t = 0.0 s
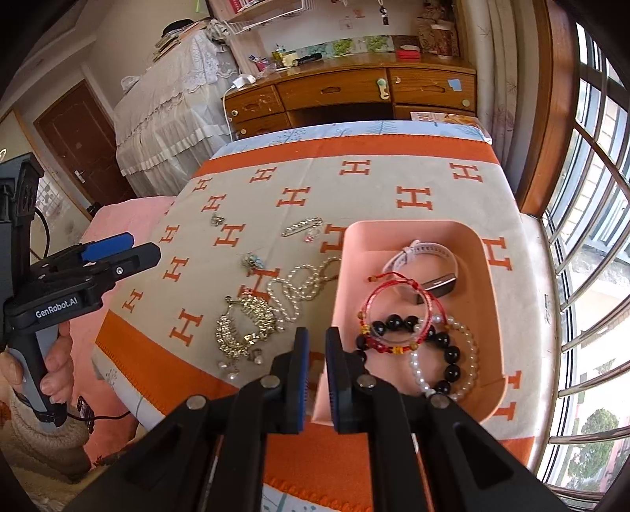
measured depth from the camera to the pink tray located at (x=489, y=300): 0.155 m.
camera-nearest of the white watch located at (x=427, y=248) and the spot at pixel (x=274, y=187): The white watch located at (x=427, y=248).
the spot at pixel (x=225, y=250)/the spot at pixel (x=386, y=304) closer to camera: The spot at pixel (x=386, y=304).
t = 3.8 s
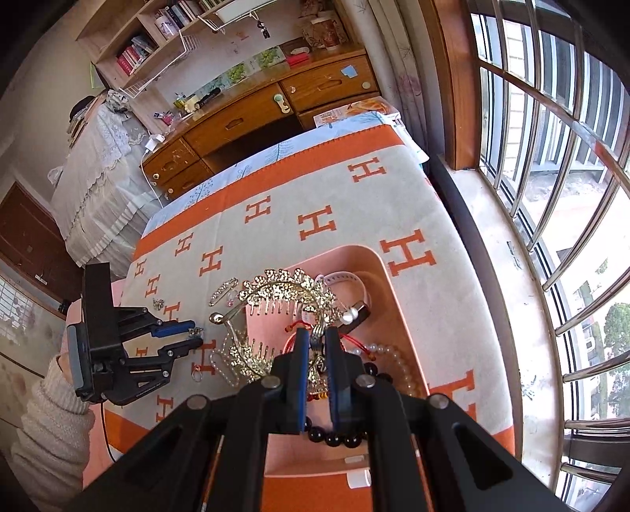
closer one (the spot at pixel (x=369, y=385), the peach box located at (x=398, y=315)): The spot at pixel (x=369, y=385).
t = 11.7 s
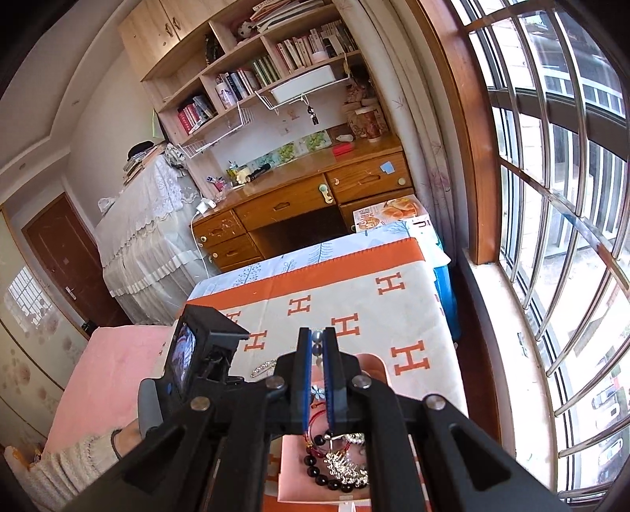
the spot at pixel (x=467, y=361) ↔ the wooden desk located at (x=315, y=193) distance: 0.917 m.
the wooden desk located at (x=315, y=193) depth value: 1.009 m.
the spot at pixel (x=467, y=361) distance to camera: 0.701 m.
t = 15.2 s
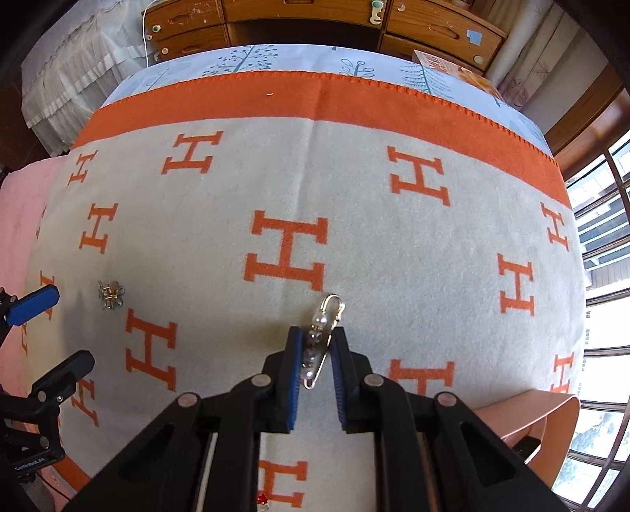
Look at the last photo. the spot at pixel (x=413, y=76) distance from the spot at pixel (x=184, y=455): 0.337 m.
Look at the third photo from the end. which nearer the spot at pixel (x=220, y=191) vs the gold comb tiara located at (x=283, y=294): The gold comb tiara located at (x=283, y=294).
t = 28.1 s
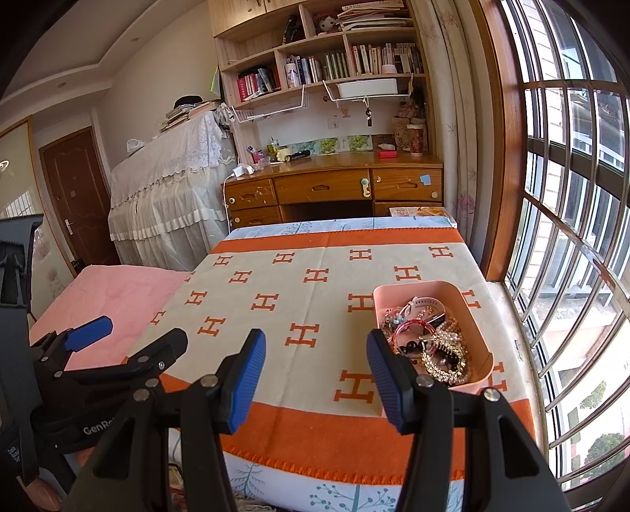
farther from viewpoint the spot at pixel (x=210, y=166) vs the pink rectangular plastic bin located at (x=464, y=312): The spot at pixel (x=210, y=166).
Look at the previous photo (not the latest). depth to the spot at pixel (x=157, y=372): 0.121 m.
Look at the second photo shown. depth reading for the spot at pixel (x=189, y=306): 0.322 m.
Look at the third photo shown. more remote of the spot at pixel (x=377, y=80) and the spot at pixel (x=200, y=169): The spot at pixel (x=200, y=169).
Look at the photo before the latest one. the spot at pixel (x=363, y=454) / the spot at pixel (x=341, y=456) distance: 0.014 m.
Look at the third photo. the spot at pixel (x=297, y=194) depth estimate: 1.029 m.
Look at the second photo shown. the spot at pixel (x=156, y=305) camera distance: 0.359 m.
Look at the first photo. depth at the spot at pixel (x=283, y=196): 0.360 m.
